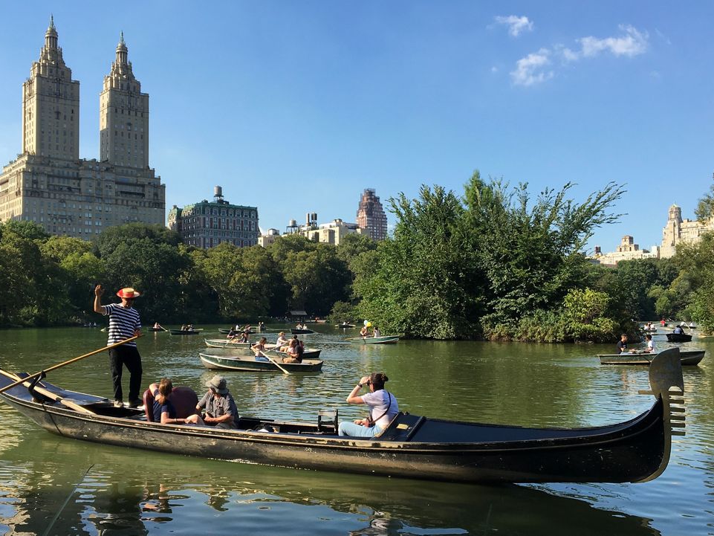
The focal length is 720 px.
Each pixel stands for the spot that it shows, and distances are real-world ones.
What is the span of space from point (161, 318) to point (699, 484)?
68236 millimetres

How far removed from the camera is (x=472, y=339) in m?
39.5

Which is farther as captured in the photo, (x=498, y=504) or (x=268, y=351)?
(x=268, y=351)

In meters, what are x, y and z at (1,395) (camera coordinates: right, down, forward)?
(-6.10, 2.18, 12.15)

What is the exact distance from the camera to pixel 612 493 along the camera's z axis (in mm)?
8312

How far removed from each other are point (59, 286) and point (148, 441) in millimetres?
57743

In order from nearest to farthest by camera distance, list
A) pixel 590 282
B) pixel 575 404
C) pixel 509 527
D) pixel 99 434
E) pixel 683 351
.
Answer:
pixel 509 527 → pixel 99 434 → pixel 575 404 → pixel 683 351 → pixel 590 282

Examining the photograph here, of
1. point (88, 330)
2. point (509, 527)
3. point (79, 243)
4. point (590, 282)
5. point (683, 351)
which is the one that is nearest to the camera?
point (509, 527)

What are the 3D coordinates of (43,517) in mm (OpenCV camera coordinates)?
(-3151, 2509, 7141)

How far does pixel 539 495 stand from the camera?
8117mm

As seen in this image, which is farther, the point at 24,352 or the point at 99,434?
the point at 24,352

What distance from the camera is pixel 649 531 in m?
7.04

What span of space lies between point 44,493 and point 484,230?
34889mm

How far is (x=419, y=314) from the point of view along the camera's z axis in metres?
39.9

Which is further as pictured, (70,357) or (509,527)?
(70,357)

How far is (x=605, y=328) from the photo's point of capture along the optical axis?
3608cm

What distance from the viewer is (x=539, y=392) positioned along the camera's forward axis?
16.8 m

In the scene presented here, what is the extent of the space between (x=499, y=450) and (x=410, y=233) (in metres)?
35.1

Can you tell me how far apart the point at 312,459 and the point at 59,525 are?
296cm

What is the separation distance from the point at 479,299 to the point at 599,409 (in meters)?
25.6

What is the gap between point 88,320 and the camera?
211 feet

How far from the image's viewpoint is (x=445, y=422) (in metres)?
8.51

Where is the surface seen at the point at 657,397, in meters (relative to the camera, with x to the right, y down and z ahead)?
(3.01, 1.30, 7.29)
